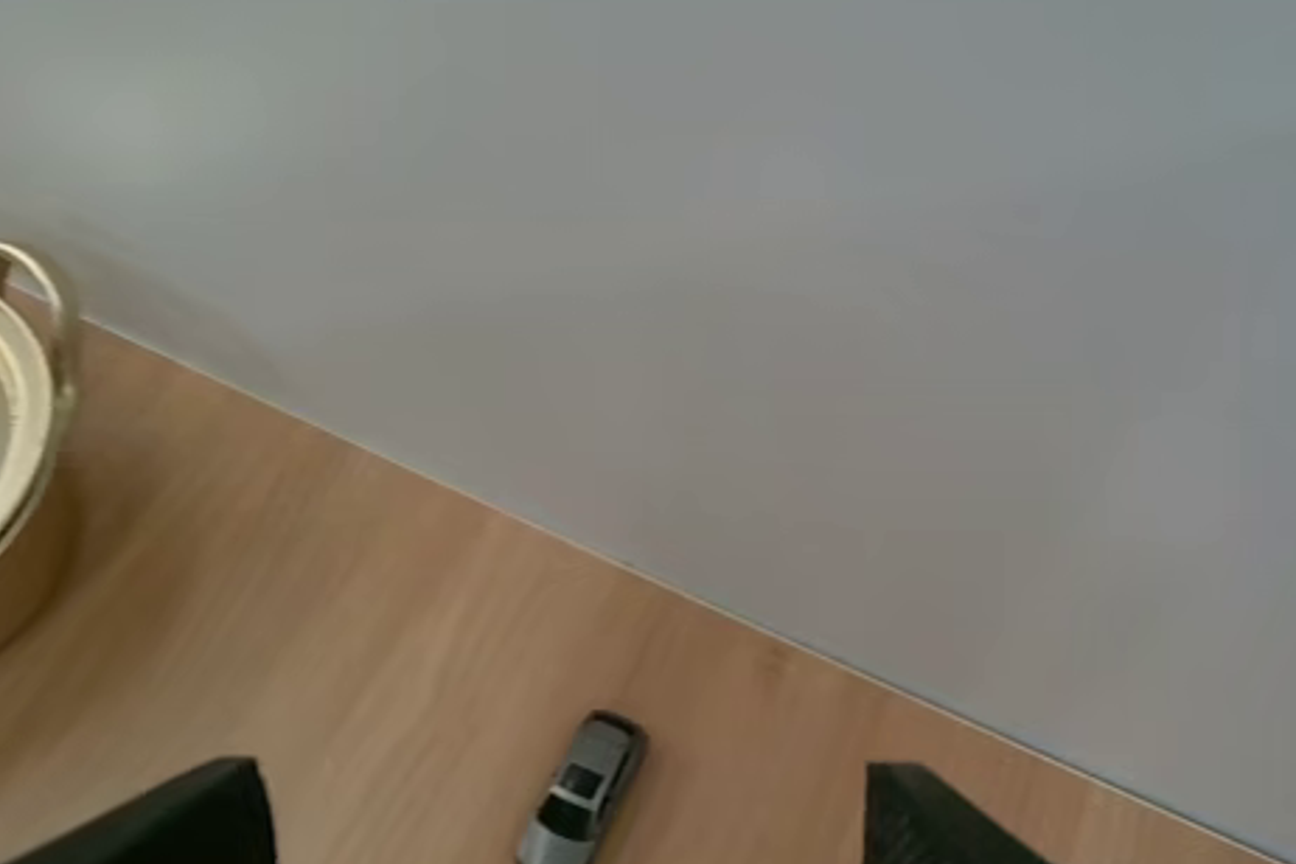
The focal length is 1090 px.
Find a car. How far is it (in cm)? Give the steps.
Pixel: (556, 848)
Edges: (550, 785), (613, 817)
Size in pixels = √((613 − 550)² + (817 − 785)²) = 71 px
Physical size ≈ 2.5 cm
Distance from the camera = focal length × physical size ÷ size in pixels = 1090 × 2.5 ÷ 71 = 38.4 cm
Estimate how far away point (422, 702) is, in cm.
42.5
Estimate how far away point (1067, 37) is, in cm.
19.4
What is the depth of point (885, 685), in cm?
43.6
